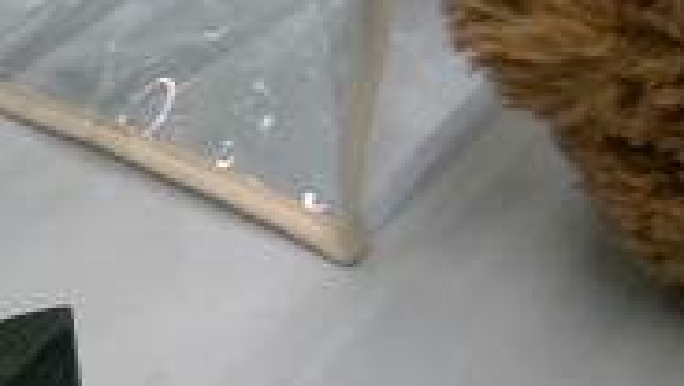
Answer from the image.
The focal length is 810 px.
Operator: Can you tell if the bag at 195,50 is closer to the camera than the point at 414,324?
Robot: no
